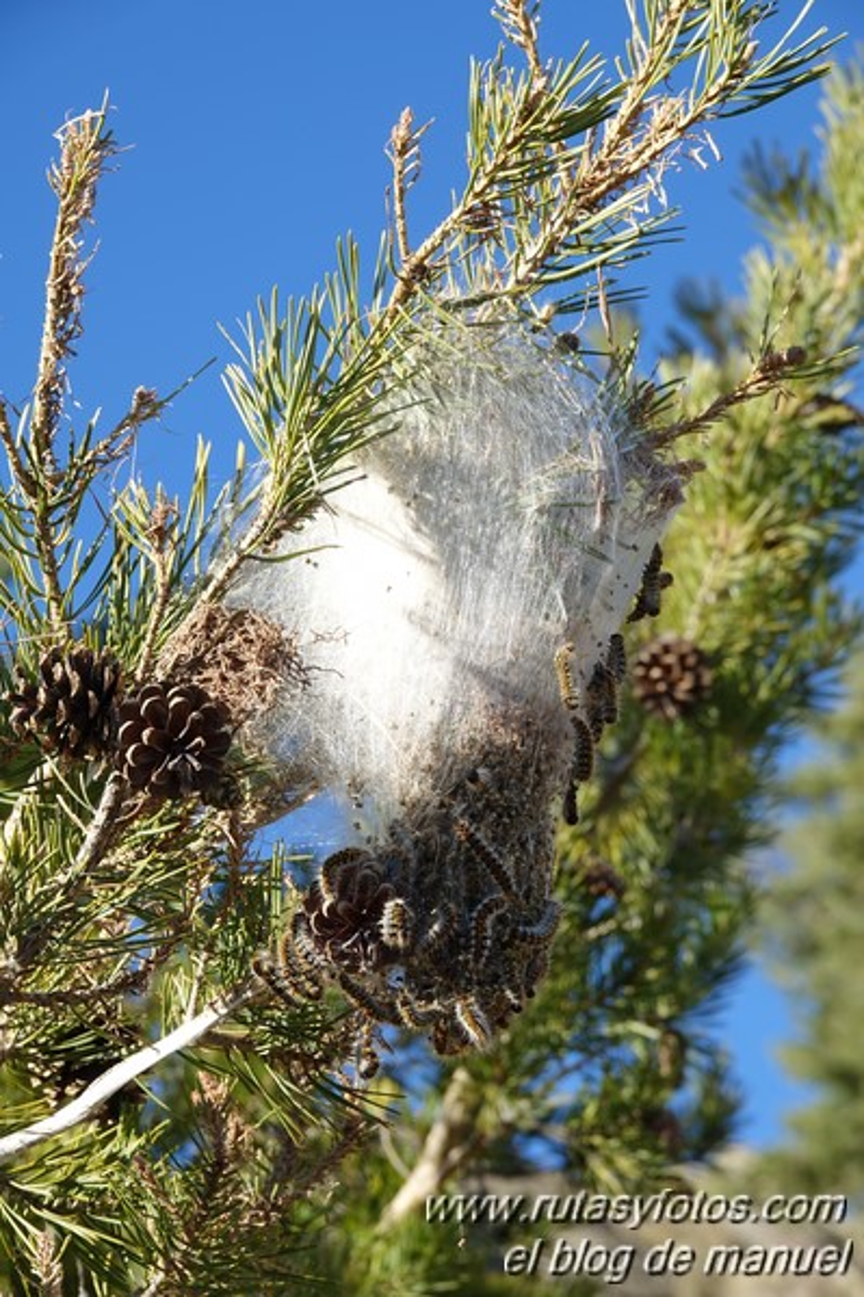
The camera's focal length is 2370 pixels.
Q: Where along the depth axis is the pine cone at <349, 910>, counting from the camera?
A: 92.2 centimeters.
Q: Work out how far the caterpillar cluster at <436, 910> is from the camera's viewpoint.
A: 95.1 centimeters.
Q: From the camera's point of view, is the point at <295, 377> more than 50 centimeters away?
A: Yep.
Q: Range to the point at <557, 667>?
A: 99.2 centimeters.
